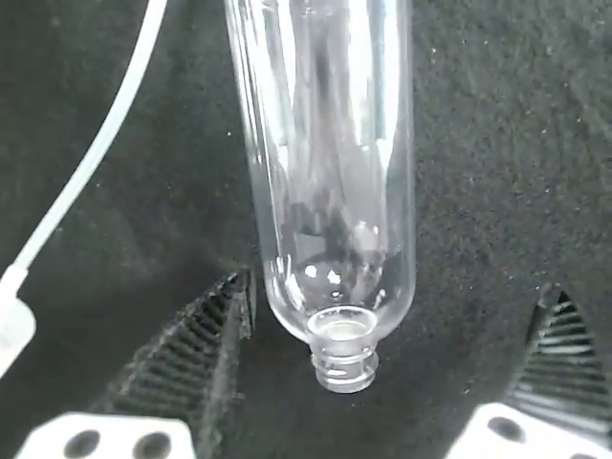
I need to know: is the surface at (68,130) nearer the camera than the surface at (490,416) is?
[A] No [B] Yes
A
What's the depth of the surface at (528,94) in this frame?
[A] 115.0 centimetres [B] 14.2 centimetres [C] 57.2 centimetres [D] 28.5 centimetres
B
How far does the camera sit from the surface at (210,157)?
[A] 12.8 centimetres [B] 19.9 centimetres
A
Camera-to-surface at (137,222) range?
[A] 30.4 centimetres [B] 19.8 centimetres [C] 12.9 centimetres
C
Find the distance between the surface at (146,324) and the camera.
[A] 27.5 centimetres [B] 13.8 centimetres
B
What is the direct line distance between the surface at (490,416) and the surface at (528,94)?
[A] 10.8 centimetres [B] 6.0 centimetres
A
